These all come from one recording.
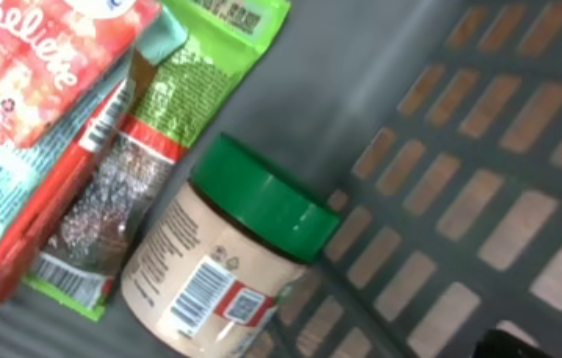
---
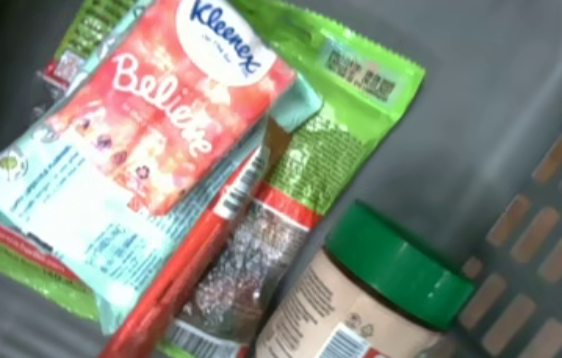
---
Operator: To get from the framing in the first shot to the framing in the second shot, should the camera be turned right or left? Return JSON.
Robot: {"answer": "left"}
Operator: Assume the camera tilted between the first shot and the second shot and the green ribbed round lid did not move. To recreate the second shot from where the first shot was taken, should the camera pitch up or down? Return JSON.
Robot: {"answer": "up"}
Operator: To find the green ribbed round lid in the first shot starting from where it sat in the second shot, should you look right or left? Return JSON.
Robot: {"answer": "left"}
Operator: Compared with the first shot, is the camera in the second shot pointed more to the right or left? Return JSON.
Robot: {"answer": "left"}
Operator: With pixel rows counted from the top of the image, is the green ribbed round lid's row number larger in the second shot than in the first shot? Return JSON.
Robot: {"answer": "yes"}
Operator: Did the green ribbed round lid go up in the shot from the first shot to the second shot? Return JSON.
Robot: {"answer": "no"}
